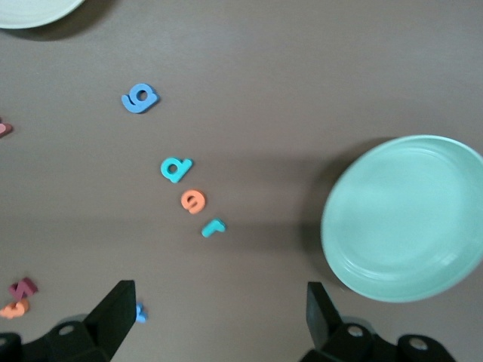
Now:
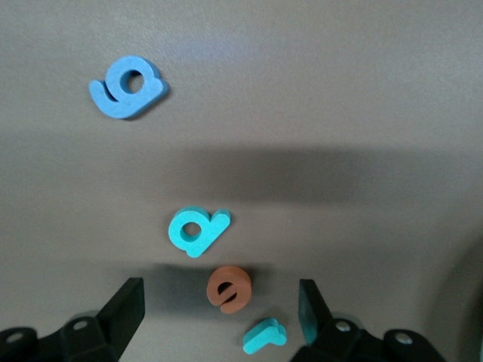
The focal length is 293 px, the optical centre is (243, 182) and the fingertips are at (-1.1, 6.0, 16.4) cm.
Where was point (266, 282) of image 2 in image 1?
[213, 197]
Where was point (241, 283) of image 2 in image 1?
[199, 196]
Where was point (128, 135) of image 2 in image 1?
[140, 121]
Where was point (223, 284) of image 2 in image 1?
[190, 197]
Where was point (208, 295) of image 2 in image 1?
[182, 203]
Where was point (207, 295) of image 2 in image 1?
[181, 203]
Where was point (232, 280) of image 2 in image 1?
[195, 194]
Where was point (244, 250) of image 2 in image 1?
[201, 180]
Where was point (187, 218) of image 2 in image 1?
[170, 162]
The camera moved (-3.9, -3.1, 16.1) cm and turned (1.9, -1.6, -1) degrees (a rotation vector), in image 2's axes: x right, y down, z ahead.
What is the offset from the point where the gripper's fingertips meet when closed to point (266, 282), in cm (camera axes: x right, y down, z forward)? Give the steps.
Same point in image 1: (213, 197)
Lens distortion: small
With the camera's turn undone = (213, 197) rotated by (-1.9, 1.6, 1) degrees = (221, 206)
Parallax in y = 206 − 282 = -76 px
Pixels from centre = 206 − 182 = 24 px
Depth = (focal length × move down − pixels from centre × move ahead) / parallax = (293 × (-3.1) − 24 × 16.1) / (-76) = (-908.3 − 386.4) / (-76) = -1294.7 / (-76) = 17.0 cm
Right of the camera = (x − centre x) × depth / focal length = (266 − 243) × 17.0 / 293 = 1.3 cm
Down from the camera = (y − centre y) × depth / focal length = (282 − 182) × 17.0 / 293 = 5.8 cm
From the fingertips = (right, down, depth) − fingertips = (1.3, 5.8, 17.0) − (-1.1, 6.0, 16.4) = (2.4, -0.2, 0.6) cm
Would the fingertips close on that exact spot? maybe
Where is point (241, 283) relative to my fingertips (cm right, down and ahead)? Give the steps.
Same point in image 1: (199, 196)
Lens distortion: small
With the camera's turn undone = (199, 196) rotated by (-1.9, 1.6, 1) degrees = (207, 205)
Parallax in y = 205 − 283 = -78 px
Pixels from centre = 205 − 182 = 23 px
Depth = (focal length × move down − pixels from centre × move ahead) / parallax = (293 × (-3.1) − 23 × 16.1) / (-78) = (-908.3 − 370.3) / (-78) = -1278.6 / (-78) = 16.4 cm
Right of the camera = (x − centre x) × depth / focal length = (241 − 243) × 16.4 / 293 = -0.1 cm
Down from the camera = (y − centre y) × depth / focal length = (283 − 182) × 16.4 / 293 = 5.7 cm
From the fingertips = (right, down, depth) − fingertips = (-0.1, 5.7, 16.4) − (-1.1, 6.0, 16.4) = (1.0, -0.3, 0.0) cm
Would the fingertips close on that exact spot? yes
